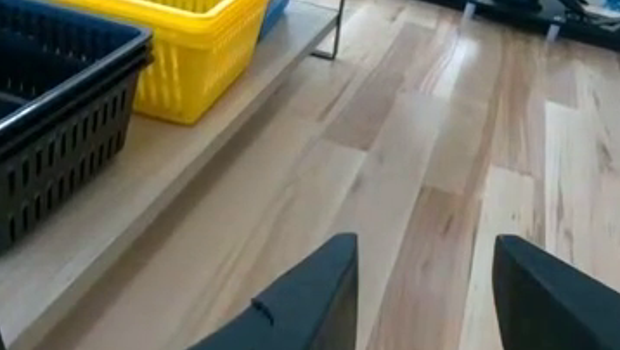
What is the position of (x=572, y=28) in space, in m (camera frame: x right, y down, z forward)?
(0.333, -0.186, 0.670)

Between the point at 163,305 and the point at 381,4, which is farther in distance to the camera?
the point at 381,4

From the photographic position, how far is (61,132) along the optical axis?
22.8cm

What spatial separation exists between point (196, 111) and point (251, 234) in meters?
0.08

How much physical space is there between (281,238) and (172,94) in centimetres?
10.0

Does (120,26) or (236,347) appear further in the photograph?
(120,26)

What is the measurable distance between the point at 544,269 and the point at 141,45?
0.712 feet

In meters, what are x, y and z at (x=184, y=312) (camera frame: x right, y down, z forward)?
(-0.059, 0.066, 0.282)

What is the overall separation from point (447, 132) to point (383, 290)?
189mm

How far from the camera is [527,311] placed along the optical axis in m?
0.08

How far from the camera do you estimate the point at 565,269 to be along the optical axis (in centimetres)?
8.4

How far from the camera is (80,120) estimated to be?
236 mm

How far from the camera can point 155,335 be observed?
26.9 cm

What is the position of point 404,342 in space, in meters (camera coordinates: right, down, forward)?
(0.048, 0.083, 0.277)

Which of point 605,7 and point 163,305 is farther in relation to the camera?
point 605,7

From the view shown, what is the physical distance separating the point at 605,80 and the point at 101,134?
53.4cm

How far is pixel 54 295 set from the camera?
22.8 cm

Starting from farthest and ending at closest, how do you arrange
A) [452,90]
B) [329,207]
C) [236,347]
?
1. [452,90]
2. [329,207]
3. [236,347]

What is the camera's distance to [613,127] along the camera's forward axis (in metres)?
0.49

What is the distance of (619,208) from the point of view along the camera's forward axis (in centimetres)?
38.9

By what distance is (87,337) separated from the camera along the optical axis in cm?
26.6

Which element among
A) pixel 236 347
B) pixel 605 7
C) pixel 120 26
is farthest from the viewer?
pixel 605 7
